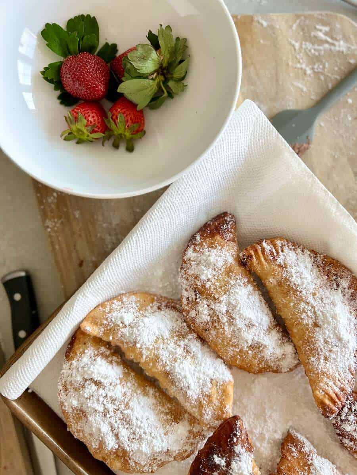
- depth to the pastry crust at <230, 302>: 54 cm.
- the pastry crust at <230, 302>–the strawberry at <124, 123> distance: 16 cm.
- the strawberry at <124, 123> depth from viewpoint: 52 cm.
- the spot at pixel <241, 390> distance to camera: 56 cm.
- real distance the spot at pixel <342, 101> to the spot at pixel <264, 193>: 11 cm.
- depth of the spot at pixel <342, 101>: 59 cm.
